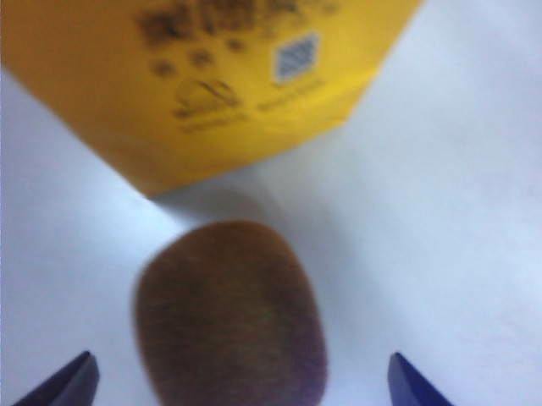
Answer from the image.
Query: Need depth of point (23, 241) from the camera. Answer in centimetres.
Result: Approximately 15.4 cm.
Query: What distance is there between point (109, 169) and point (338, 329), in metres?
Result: Approximately 0.116 m.
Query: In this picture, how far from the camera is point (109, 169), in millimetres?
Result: Approximately 162 mm.
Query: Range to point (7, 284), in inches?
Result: Approximately 5.9 in.
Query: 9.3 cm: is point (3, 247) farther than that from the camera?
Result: Yes.
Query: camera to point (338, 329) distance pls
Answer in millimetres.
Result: Approximately 158 mm.
